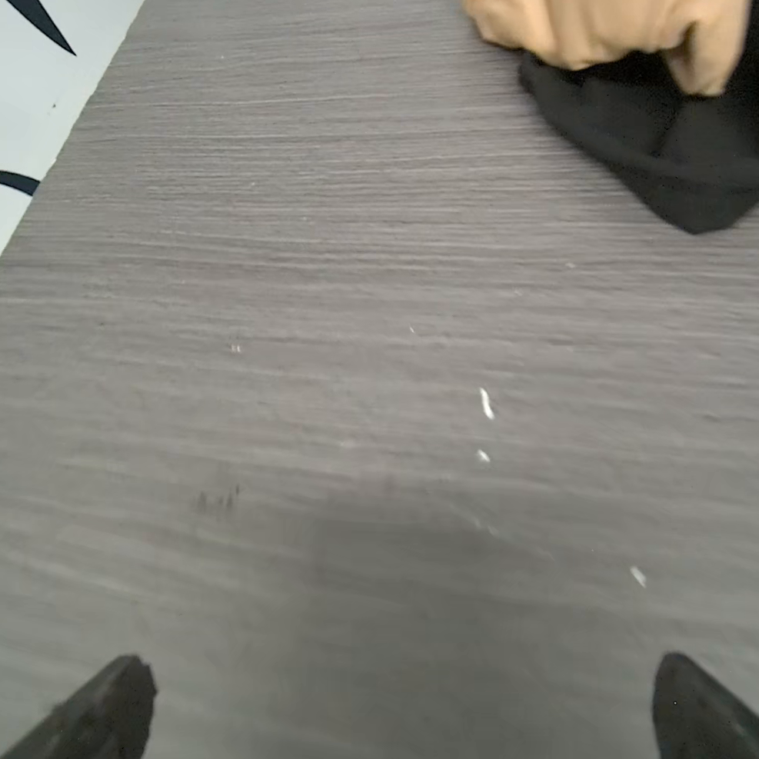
Compute the displacement from the fingertips to the tan garment at <578, 9> in the end-effector frame. In millimeters, please. A rough figure will do. Say it as you would aloud.
Answer:
right seventy-seven millimetres, up one hundred twenty-five millimetres and forward one hundred eighty-six millimetres
Please give the three-axis offset from the jaws to the black garment at <701, 157>. In millimeters, please. A rough figure will do. Say it as you would aloud.
Answer:
right one hundred sixteen millimetres, up seventy-six millimetres and forward one hundred forty-four millimetres
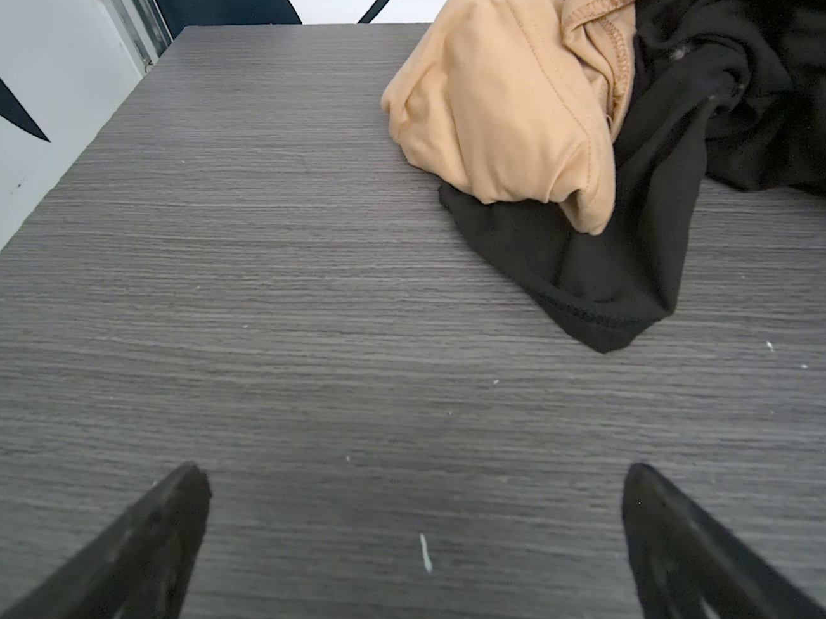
Compute the displacement from the fingertips to the black garment at <821, 80> in the end-effector frame. In millimeters, please. A rough figure will do. Say it as you would aloud.
Answer:
right one hundred eighty-seven millimetres, up sixty-seven millimetres and forward one hundred thirty-seven millimetres
Please give the three-axis offset from the jaws to the tan garment at <504, 101>. In millimeters, please. A rough figure will do. Say it as you would aloud.
Answer:
right fifty millimetres, up fifty-seven millimetres and forward one hundred forty-nine millimetres
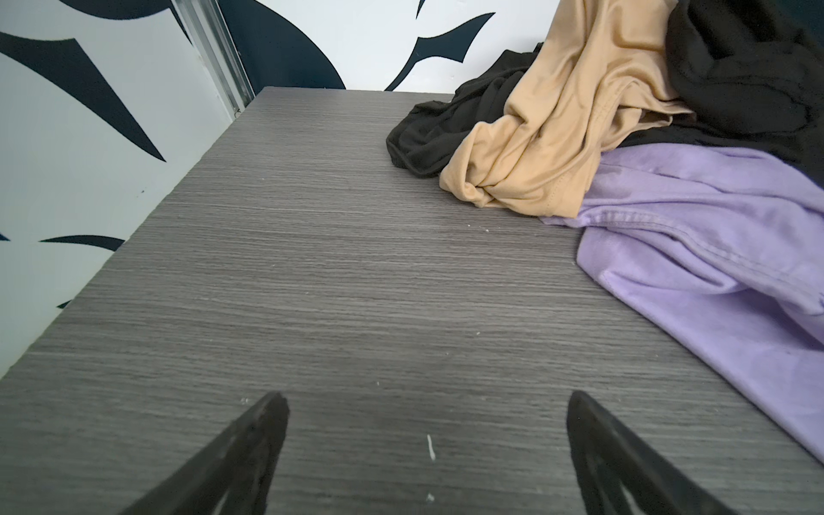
Compute the displacement from the fingertips to the cloth at <702, 243> in the end-effector frame. In millimeters, please. A rough figure will do. Say it as you would aloud.
Answer:
right one hundred seventy-one millimetres, up twelve millimetres and forward ninety-two millimetres
Please give the three-axis offset from the jaws to the black garment at <425, 140>. In millimeters, please. A rough figure will do. Say it as you would aloud.
Answer:
right eight millimetres, up forty-nine millimetres and forward two hundred thirty-two millimetres
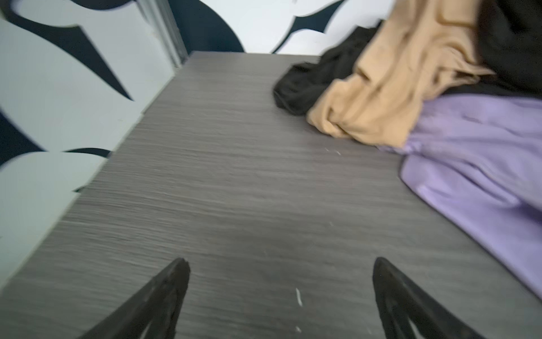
Compute the displacement from the fingertips to the cloth at <309, 80> in the end-effector frame. In millimeters, please. A rough figure will do. Say it as you would aloud.
Answer:
right fifty-one millimetres, up sixty-four millimetres and forward two hundred thirty-three millimetres
Please give the three-axis offset from the jaws to the tan garment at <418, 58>. In millimeters, please. A rough figure will do. Say it as you would aloud.
Answer:
right one hundred forty-nine millimetres, up ninety millimetres and forward one hundred fifty-seven millimetres
